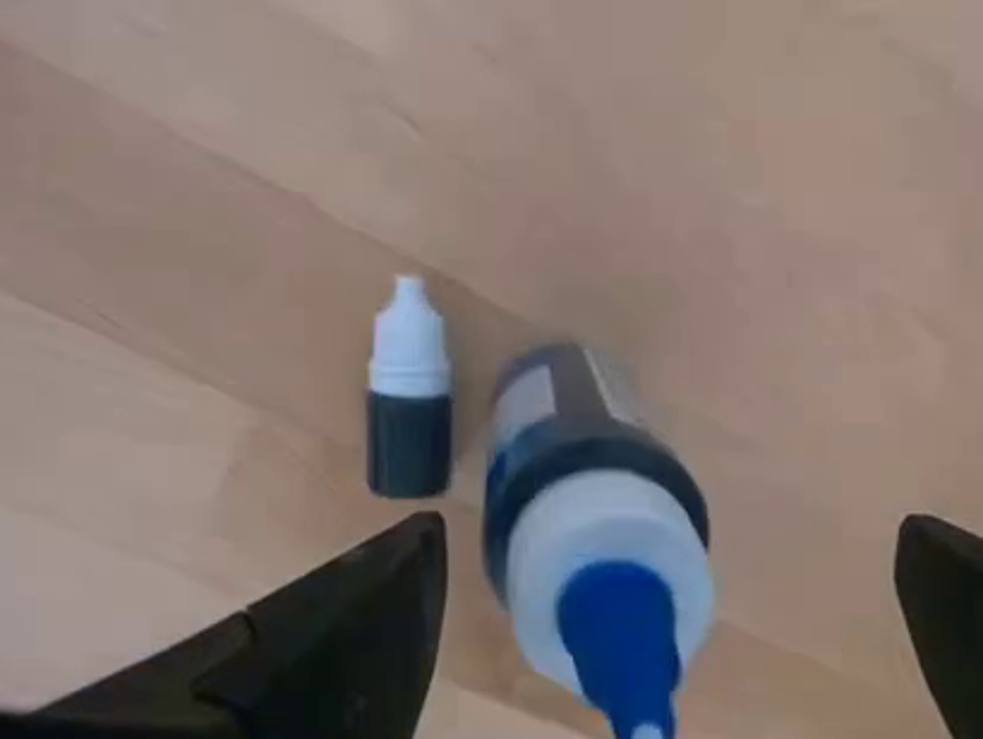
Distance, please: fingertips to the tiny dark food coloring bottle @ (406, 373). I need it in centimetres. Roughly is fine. 8 cm
